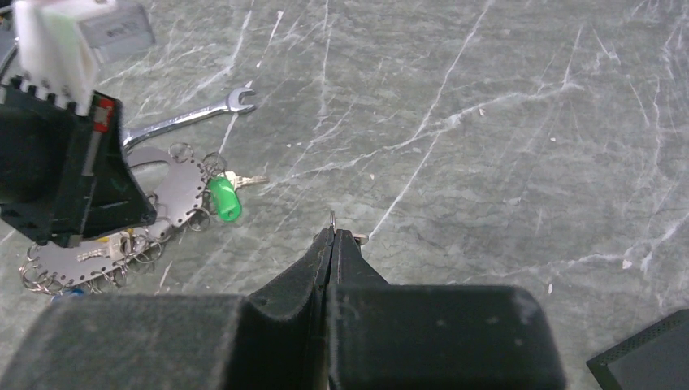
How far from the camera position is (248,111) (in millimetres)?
385

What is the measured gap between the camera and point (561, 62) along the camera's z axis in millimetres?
398

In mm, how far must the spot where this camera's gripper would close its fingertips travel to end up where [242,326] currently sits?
114

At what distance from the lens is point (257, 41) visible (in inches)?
16.72

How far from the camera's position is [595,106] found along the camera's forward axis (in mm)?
375

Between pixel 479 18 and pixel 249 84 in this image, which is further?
pixel 479 18

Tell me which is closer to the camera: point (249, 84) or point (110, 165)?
point (110, 165)

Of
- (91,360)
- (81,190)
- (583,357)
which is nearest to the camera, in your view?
(91,360)

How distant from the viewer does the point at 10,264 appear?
1.084ft

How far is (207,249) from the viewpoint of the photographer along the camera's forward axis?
330mm

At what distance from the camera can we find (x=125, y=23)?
20.5cm

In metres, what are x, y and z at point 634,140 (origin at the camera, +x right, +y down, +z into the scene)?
(0.291, -0.054, 0.357)

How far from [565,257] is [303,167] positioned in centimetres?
25.9

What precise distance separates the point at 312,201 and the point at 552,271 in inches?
8.95

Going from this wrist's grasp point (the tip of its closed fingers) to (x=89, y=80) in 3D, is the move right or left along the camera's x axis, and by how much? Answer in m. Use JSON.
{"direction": "left", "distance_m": 0.145}

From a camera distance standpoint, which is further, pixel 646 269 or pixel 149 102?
pixel 149 102

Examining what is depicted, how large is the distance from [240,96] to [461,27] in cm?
27.5

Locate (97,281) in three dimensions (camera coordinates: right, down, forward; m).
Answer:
(-0.234, 0.081, 0.322)

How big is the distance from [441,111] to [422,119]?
0.89 inches

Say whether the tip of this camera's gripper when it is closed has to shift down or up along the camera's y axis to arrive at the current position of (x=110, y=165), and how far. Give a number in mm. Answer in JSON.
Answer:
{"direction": "up", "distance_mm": 38}

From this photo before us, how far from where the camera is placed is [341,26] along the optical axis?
1.408 ft

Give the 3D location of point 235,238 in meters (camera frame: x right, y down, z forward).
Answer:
(-0.109, 0.043, 0.333)

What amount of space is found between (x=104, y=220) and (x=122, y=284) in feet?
0.30

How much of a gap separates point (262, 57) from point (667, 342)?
0.47 metres

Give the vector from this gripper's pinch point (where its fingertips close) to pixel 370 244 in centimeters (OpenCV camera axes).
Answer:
(2.3, 2.9, 17.7)

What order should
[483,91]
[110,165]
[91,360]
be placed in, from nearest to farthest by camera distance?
1. [91,360]
2. [110,165]
3. [483,91]

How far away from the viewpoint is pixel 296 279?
0.09 metres
